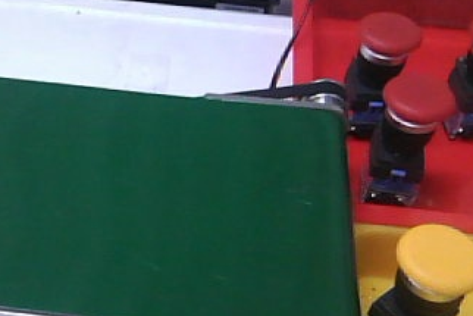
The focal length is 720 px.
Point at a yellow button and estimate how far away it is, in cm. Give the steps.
Location: (437, 256)
Edges: (411, 229), (471, 290)
Span in pixels = sqrt((471 - 411)^2 + (290 - 229)^2) = 86 px
True span ≈ 3.6 cm
Distance = focal length * true span / span in pixels = 720 * 3.6 / 86 = 30.1 cm
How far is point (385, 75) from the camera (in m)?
0.436
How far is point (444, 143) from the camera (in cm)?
47.4
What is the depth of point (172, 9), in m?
0.574
